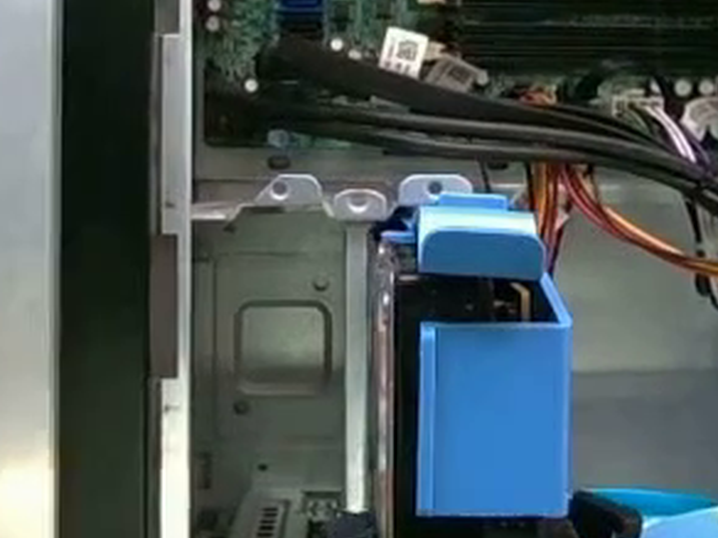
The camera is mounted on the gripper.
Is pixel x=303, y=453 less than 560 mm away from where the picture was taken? Yep.
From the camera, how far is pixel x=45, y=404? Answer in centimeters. 38.9 cm.
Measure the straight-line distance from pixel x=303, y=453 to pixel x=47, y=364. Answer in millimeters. 105 mm.
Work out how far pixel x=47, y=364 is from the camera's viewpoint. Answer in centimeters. 38.8 cm.
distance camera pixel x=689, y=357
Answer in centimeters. 38.7 cm.
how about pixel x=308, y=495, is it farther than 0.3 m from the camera Yep.
